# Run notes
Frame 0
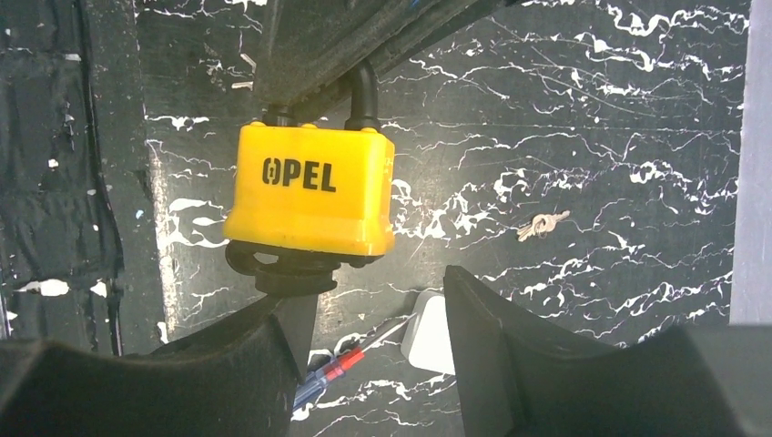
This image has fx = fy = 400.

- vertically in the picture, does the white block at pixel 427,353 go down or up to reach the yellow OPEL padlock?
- Up.
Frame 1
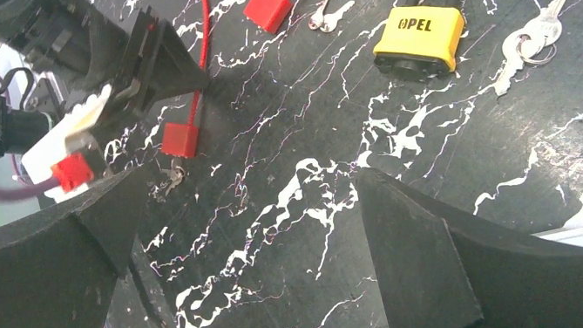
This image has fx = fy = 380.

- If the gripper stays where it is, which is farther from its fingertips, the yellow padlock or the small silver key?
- The small silver key.
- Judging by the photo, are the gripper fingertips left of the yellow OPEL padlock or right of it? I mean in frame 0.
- Right.
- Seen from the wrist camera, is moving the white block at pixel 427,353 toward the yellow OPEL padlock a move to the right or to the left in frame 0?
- Left.
